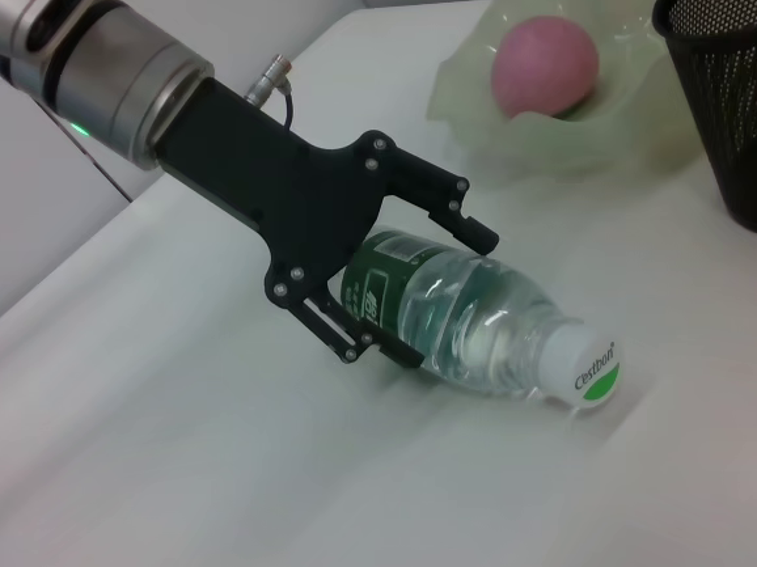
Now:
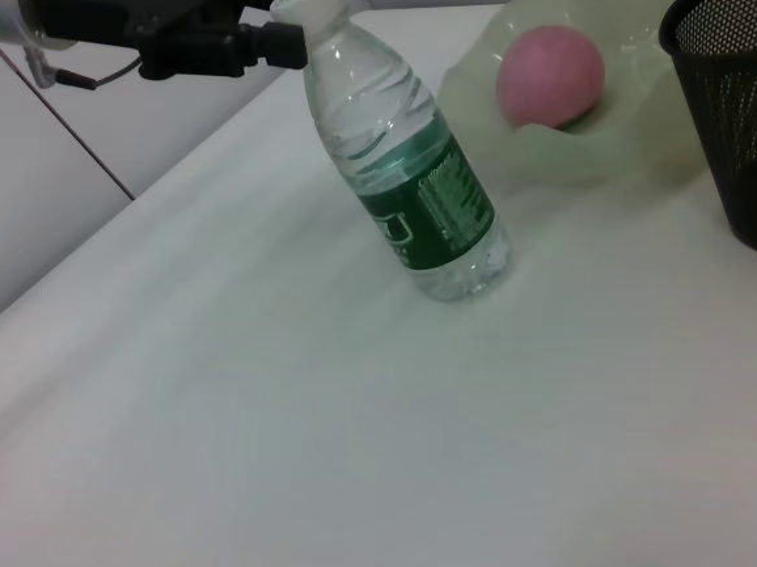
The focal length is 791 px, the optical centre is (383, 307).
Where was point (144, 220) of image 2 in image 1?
[142, 221]
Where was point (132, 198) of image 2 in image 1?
[129, 200]
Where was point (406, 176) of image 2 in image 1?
moved
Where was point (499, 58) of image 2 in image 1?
[493, 50]
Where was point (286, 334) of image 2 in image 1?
[285, 329]
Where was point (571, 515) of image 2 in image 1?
[574, 497]
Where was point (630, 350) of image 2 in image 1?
[629, 333]
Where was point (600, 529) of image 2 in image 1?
[603, 510]
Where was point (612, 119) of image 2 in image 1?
[607, 108]
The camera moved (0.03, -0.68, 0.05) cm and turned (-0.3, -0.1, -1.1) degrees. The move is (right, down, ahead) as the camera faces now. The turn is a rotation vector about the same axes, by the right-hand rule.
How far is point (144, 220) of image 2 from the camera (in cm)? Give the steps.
In image 1: (142, 221)
Lens distortion: small
Corrected for the turn = (142, 221) rotated by (0.3, 0.1, 1.1) degrees = (145, 212)
Shift in y = 212 − 220 = -8 px, too small to triangulate
Estimated depth ≈ 79.9 cm
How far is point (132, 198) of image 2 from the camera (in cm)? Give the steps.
In image 1: (129, 200)
Lens distortion: small
Corrected for the turn = (129, 200) rotated by (0.3, 0.1, 1.1) degrees = (132, 191)
Shift in y = 191 − 198 = -7 px, too small to triangulate
Estimated depth ≈ 88.1 cm
